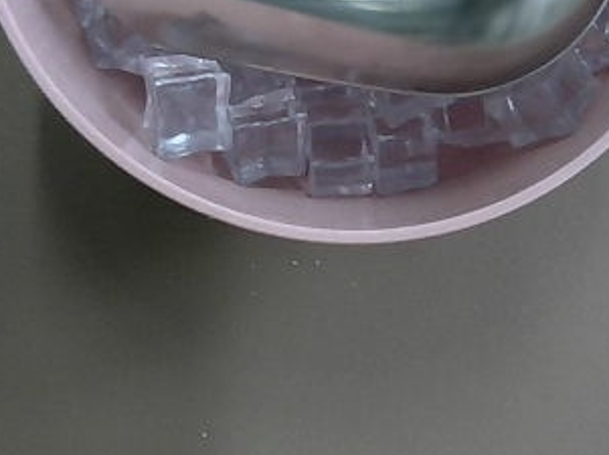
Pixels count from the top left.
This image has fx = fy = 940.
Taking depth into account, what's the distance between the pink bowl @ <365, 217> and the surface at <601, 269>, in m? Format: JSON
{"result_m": 0.12}
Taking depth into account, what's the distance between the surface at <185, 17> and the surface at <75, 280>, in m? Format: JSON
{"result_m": 0.12}
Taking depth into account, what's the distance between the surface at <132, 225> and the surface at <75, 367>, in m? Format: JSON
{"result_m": 0.05}
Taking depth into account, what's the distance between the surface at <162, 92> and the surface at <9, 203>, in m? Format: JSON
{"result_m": 0.10}
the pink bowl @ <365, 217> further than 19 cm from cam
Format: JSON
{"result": true}
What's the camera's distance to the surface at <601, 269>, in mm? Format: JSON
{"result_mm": 337}
